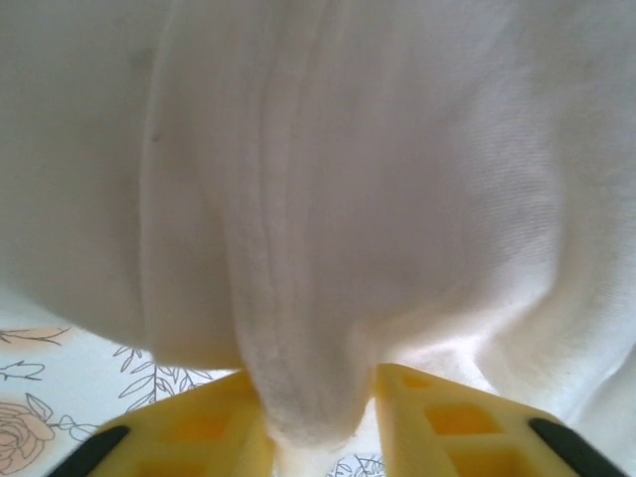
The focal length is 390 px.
Which sideways direction should the gripper take to stay clear of the leaf-printed table cover at (70, 380)? right
To get to the cream cloth at (379, 179), what vertical direction in the photo does the leaf-printed table cover at (70, 380) need to move in? up
Left or right: which way does the leaf-printed table cover at (70, 380) travel to reach the cream cloth at (379, 179) in this shot? right
